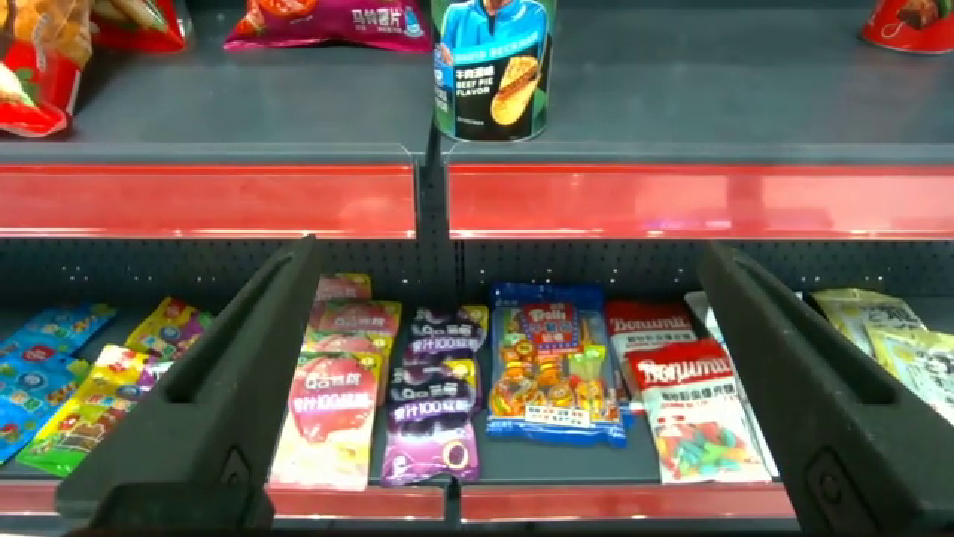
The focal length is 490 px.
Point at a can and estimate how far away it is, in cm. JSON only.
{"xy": [492, 32], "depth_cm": 23.0}
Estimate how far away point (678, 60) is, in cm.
36.6
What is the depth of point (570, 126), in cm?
27.9
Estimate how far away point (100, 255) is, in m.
0.671
